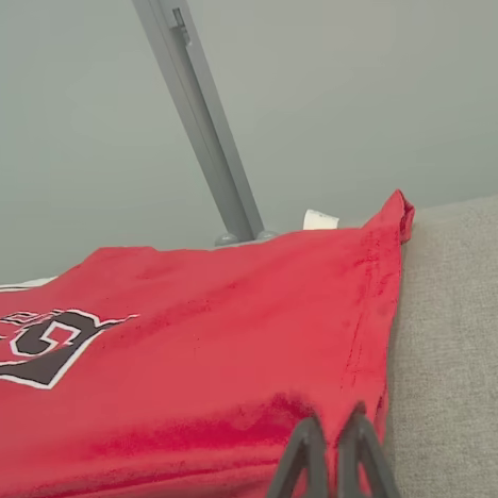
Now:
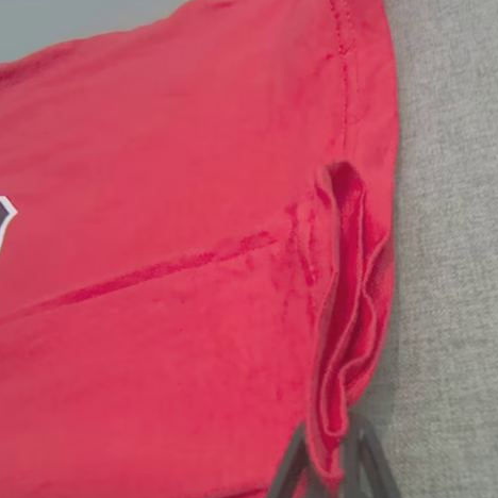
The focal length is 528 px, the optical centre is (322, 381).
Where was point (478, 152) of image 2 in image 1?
[493, 466]
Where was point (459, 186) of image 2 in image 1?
[478, 495]
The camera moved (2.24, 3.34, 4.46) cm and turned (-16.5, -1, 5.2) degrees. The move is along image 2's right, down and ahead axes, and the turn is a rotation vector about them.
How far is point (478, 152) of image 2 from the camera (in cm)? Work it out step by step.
In image 1: (493, 466)
Lens distortion: small
Without the rotation = (493, 466) rotated by (16.5, 1, -5.2) degrees = (503, 297)
Parallax in y = 297 - 152 = 145 px
Pixels from centre = 297 - 381 = -84 px
Depth = (focal length * move down - pixels from centre * move ahead) / parallax = (528 * 3.34 - (-84) * 4.46) / 145 = (1763.52 - (-374.64)) / 145 = 2138.16 / 145 = 14.7 cm
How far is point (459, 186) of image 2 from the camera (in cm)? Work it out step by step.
In image 1: (478, 495)
Lens distortion: small
Without the rotation = (478, 495) rotated by (16.5, 1, -5.2) degrees = (488, 327)
Parallax in y = 327 - 186 = 141 px
Pixels from centre = 327 - 381 = -54 px
Depth = (focal length * move down - pixels from centre * move ahead) / parallax = (528 * 3.34 - (-54) * 4.46) / 141 = (1763.52 - (-240.84)) / 141 = 2004.36 / 141 = 14.2 cm
